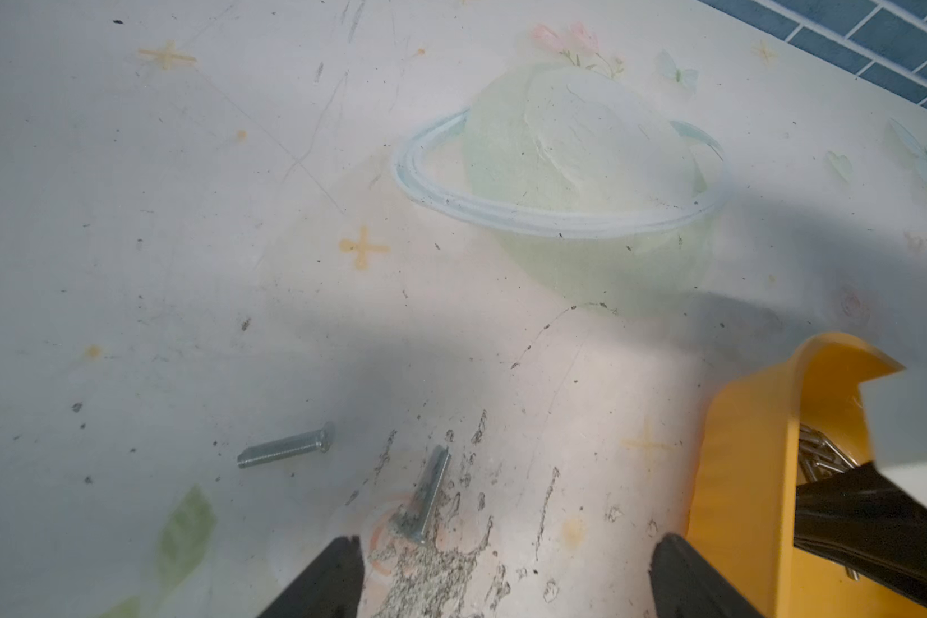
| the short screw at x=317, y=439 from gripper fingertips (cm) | 10.4 |
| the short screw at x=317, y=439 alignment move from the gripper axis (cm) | 8.0 to the left, then 2.5 down |
